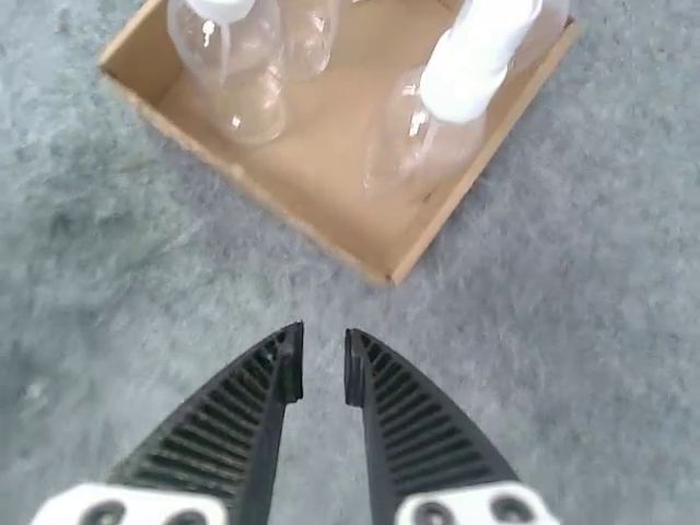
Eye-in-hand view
In this picture, how far from the camera is pixel 195,323 in m? Use a full sentence.
Pixel 195,323 is at a depth of 0.251 m.
Depth to pixel 128,506, please. [m] Use a full sentence.
Pixel 128,506 lies at roughly 0.074 m from the camera.
How far into the scene is pixel 656,423, counting from the camera in m? Use a full sentence.
Pixel 656,423 is at a depth of 0.276 m.
Is pixel 415,438 nearer to the camera than pixel 86,255, or the other way round? Use a full sentence.
From the camera's viewpoint, the closer of pixel 86,255 and pixel 415,438 is pixel 415,438.
So is pixel 111,60 further from the camera than 0.1 m, would you say?
Yes
How far from the camera would you say pixel 640,470 is in m? Use a full sentence.
As far as I can tell, pixel 640,470 is 0.273 m from the camera.
